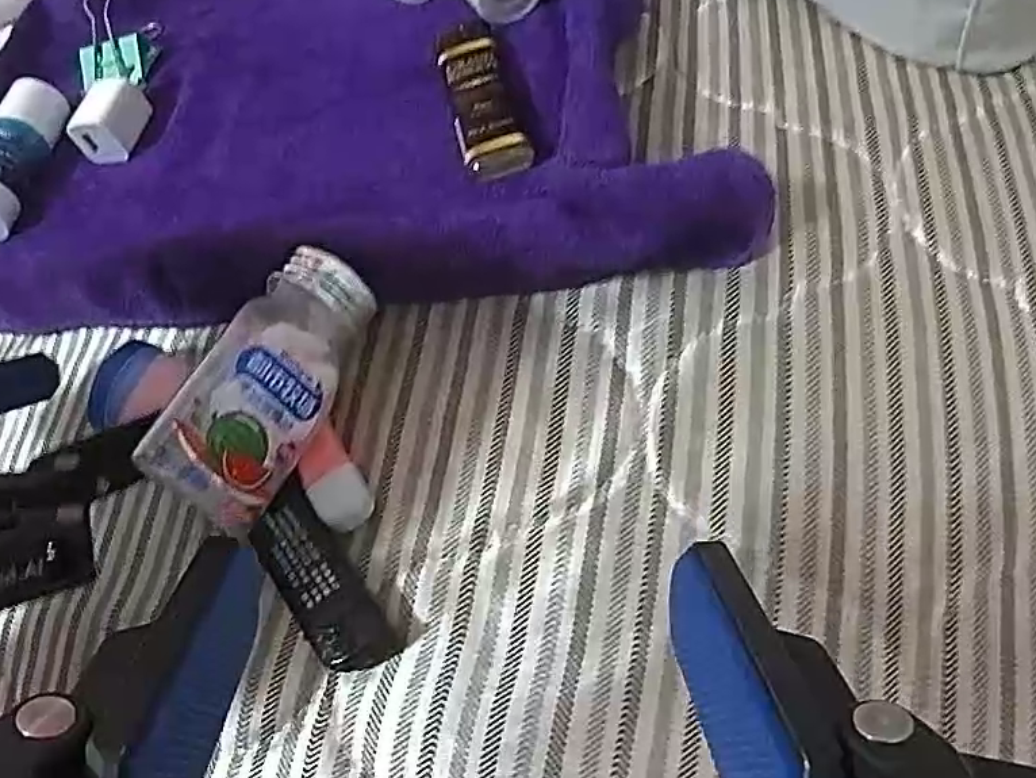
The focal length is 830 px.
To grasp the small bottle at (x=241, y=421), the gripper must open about 3.7 cm.
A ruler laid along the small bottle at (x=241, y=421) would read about 7.9 cm.
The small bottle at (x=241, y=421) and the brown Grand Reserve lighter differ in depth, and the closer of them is the small bottle.
